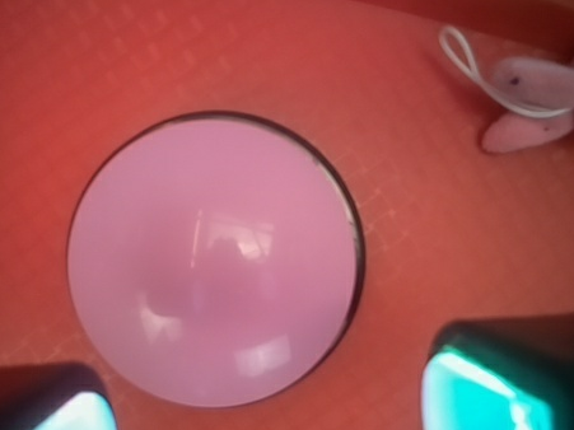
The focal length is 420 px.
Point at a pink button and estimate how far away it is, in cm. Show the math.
Position in the image: (217, 244)
Edges: (93, 342), (336, 179)
Apparent size = √((336 - 93)² + (342 - 179)²) = 293 px
Real size ≈ 7.2 cm
Distance from the camera = focal length × real size / apparent size = 420 × 7.2 / 293 = 10.3 cm
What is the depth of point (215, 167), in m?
0.10
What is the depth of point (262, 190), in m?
0.10
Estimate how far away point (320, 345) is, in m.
0.10
